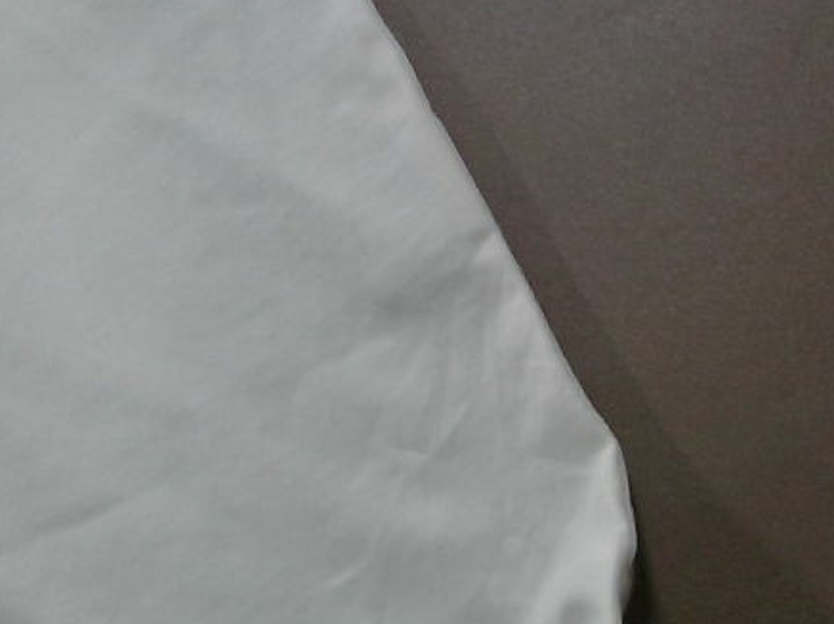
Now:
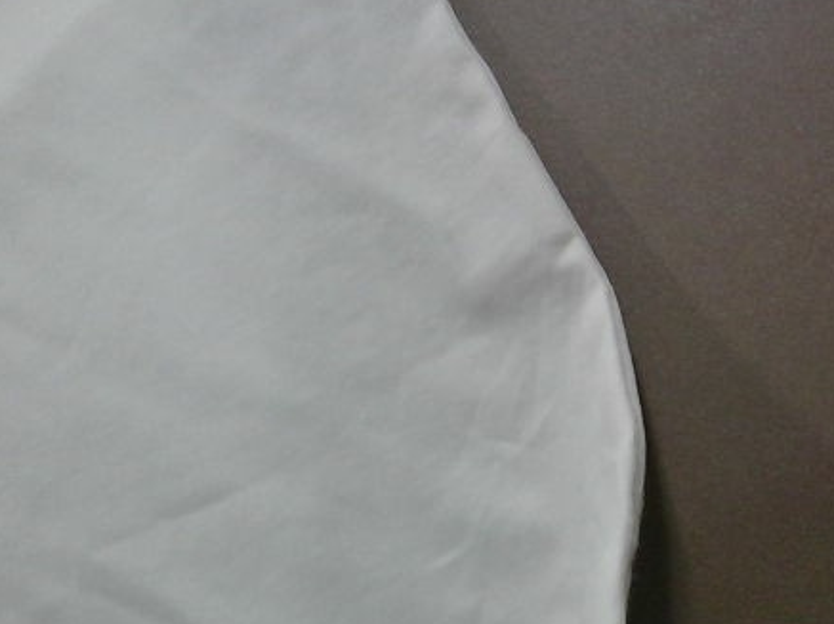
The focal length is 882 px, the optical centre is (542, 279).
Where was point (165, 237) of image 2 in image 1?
[50, 227]
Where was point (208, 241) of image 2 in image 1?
[97, 232]
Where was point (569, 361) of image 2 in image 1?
[480, 363]
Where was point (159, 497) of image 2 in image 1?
[35, 510]
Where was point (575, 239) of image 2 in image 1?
[493, 234]
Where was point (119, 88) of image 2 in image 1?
[6, 67]
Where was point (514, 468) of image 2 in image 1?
[418, 478]
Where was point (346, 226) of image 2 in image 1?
[245, 216]
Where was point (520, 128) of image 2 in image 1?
[433, 113]
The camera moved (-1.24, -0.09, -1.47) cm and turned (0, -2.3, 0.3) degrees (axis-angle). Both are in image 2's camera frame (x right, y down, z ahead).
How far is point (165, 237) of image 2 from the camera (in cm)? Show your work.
Same point in image 1: (50, 227)
Lens distortion: small
Without the rotation = (50, 227) rotated by (0, 2.3, -0.3) degrees = (95, 231)
Parallax in x = 95 - 165 = -70 px
Pixels from centre = 95 - 542 = -447 px
Depth = (focal length · move right - pixels from centre · move ahead) / parallax = (882 · (-1.24) - (-447) · (-1.47)) / (-70) = (-1093.68 - 657.09) / (-70) = -1750.77 / (-70) = 25.0 cm
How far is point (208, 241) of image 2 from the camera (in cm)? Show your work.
Same point in image 1: (97, 232)
Lens distortion: small
Without the rotation = (97, 232) rotated by (0, 2.3, -0.3) degrees = (140, 235)
Parallax in x = 140 - 208 = -68 px
Pixels from centre = 140 - 542 = -402 px
Depth = (focal length · move right - pixels from centre · move ahead) / parallax = (882 · (-1.24) - (-402) · (-1.47)) / (-68) = (-1093.68 - 590.94) / (-68) = -1684.62 / (-68) = 24.8 cm
